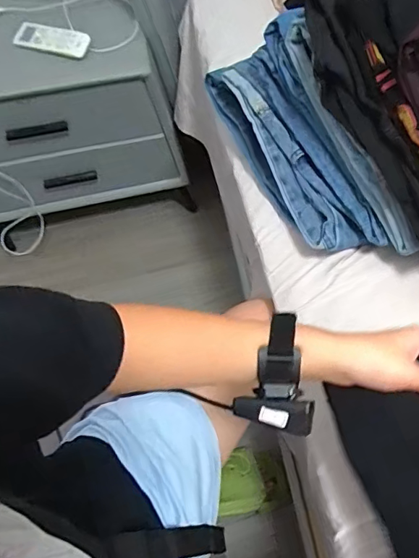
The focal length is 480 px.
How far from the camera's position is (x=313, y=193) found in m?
0.605

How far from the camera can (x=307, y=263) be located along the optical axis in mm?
630

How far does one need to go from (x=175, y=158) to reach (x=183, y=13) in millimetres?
299

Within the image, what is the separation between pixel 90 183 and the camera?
3.882ft

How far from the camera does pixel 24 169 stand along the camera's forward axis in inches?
44.39

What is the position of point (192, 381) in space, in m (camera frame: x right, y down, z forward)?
(-0.006, 0.086, 0.417)

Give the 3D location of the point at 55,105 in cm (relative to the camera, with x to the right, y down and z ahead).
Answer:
(-25.8, -32.0, 98.3)

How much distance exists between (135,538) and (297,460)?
32.8 centimetres

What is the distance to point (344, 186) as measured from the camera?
0.589 m

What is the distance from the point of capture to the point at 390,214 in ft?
1.786

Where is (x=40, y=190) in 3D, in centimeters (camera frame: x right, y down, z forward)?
(-33.9, -19.5, 118.2)

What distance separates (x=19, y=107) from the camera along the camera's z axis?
3.211 feet

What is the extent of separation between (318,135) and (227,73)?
0.168 meters

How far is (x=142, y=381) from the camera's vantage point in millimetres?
416

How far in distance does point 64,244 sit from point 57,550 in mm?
1102

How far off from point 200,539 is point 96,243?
92.4 cm

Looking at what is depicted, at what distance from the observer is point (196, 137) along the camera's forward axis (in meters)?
1.048
